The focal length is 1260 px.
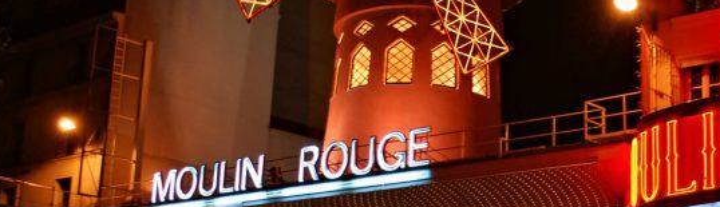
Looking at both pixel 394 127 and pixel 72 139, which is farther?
pixel 72 139

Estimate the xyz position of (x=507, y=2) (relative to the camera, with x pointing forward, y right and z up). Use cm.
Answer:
(2447, 289, 199)

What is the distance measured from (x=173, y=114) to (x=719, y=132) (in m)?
14.8

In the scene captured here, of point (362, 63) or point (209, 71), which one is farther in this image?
point (209, 71)

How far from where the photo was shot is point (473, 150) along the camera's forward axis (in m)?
22.2

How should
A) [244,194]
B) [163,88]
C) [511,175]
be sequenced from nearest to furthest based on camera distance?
[511,175], [244,194], [163,88]

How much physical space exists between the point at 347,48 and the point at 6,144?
34.9 ft

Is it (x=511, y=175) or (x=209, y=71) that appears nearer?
(x=511, y=175)

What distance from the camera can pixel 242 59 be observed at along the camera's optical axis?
2816cm

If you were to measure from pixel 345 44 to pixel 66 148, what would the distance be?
24.0 ft

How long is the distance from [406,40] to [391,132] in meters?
3.00

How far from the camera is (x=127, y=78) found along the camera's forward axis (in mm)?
26007

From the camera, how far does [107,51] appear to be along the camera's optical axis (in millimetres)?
27254

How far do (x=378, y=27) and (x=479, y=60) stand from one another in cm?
209

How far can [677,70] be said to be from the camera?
1628 centimetres

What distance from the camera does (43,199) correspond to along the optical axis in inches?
1081

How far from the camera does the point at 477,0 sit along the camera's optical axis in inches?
899

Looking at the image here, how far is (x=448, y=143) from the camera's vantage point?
71.7 ft

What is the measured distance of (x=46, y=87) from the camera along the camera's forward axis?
29.3 metres

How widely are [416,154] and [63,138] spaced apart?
1127 cm

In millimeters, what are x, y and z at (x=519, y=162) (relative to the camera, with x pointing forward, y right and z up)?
(16986, 2168, -800)

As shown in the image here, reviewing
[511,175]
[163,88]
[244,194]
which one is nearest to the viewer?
[511,175]

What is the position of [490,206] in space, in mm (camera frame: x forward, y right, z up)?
(17781, 1849, -1463)
